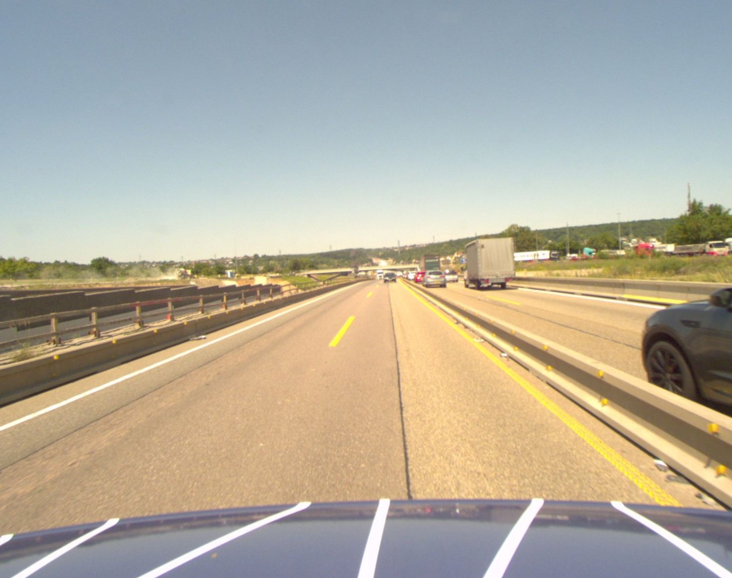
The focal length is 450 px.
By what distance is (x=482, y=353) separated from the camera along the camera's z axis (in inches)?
338

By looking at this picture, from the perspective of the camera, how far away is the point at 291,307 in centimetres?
2249

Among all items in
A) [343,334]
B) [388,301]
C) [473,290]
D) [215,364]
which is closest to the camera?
[215,364]

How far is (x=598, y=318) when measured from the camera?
13.0 metres

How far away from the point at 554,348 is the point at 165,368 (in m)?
7.49

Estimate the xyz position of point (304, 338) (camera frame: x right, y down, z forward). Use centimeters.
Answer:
(-148, 122, 1135)

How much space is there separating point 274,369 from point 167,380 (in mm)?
1716

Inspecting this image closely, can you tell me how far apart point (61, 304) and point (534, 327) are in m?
53.0

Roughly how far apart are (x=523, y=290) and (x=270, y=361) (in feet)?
72.6

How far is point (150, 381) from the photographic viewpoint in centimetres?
775

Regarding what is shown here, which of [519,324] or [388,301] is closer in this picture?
[519,324]

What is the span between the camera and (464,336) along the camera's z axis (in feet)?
35.1

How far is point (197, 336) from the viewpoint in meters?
12.4

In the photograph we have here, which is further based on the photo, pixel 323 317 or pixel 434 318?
pixel 323 317

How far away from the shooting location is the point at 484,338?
9.50 meters

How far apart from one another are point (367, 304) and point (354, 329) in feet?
29.7

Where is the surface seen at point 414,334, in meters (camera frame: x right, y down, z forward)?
(1.25, 1.13, 11.22)

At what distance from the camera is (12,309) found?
1720 inches

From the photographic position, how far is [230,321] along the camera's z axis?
15.0m

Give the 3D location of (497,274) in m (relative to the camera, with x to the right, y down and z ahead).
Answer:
(8.13, -0.86, 27.29)

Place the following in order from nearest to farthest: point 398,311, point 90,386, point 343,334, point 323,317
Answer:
1. point 90,386
2. point 343,334
3. point 323,317
4. point 398,311

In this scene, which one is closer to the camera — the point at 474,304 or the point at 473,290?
the point at 474,304

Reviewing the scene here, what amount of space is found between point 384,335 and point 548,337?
3859 millimetres
